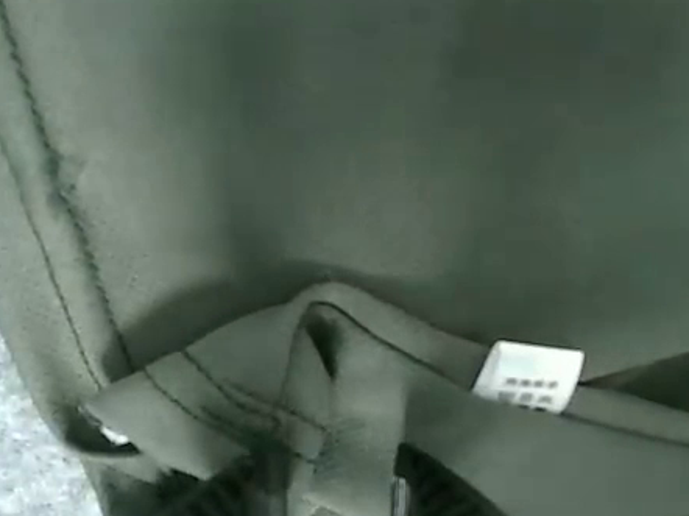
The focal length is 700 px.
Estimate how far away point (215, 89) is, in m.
0.110
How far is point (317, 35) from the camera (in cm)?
10.9
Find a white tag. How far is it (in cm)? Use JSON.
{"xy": [533, 376], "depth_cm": 13.7}
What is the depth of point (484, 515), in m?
0.108
